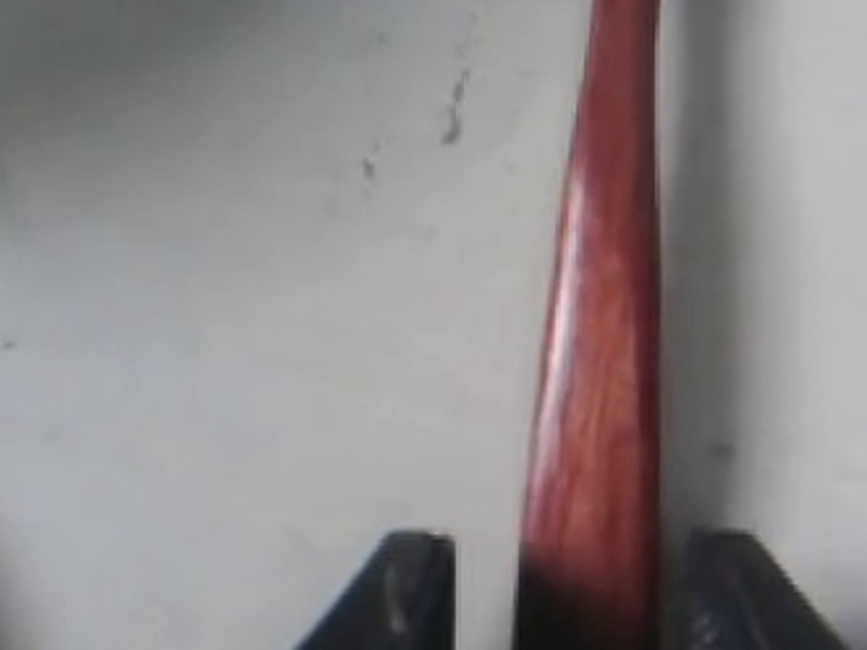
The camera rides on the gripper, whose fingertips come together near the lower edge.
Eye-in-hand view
Q1. What translation of the gripper, in its own frame, lands the fingertips on the spoon at 614,231? A rough figure will do.
A1. Right by 0.00 m; up by 0.03 m; forward by 0.02 m.

